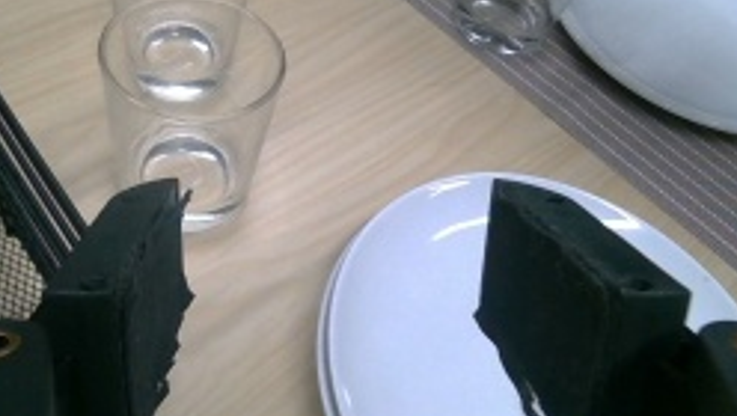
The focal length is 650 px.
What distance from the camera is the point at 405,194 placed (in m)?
0.31

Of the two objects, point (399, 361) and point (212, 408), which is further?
point (399, 361)

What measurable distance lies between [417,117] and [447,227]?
3.44 inches

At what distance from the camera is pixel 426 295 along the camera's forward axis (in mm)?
302

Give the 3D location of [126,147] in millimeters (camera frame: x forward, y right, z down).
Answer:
(251, -98, -25)

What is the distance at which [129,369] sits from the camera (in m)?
0.07

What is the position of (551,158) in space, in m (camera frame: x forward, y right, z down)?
(0.391, 0.104, -0.029)

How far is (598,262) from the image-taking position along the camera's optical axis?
8.1cm

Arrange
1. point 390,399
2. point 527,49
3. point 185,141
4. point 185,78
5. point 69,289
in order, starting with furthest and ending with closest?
point 527,49
point 185,78
point 390,399
point 185,141
point 69,289

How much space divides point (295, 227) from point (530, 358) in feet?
0.75

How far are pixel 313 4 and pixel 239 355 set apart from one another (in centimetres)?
24.9

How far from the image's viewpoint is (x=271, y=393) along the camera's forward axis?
26.3 centimetres

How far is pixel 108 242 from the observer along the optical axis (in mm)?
79

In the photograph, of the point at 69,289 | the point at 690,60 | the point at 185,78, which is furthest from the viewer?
the point at 690,60

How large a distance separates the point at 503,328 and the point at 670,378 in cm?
2.7

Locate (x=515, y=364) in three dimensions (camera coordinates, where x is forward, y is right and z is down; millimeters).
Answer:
(98, 21, 23)

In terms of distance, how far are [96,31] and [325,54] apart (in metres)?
0.14

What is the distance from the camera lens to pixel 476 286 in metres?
0.32

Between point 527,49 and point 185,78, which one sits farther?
point 527,49

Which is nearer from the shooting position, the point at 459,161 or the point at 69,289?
the point at 69,289

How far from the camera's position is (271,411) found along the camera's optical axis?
25.8 centimetres

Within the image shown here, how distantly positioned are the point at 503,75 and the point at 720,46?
184 millimetres

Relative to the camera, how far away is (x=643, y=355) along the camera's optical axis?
0.253ft
